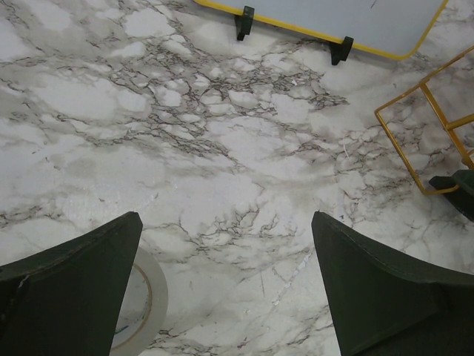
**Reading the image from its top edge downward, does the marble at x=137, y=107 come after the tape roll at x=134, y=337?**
no

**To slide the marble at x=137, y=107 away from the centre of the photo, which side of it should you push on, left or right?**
right

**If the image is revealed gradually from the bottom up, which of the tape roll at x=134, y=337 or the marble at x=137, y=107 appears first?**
the tape roll

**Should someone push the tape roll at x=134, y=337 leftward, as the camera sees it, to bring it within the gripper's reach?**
no

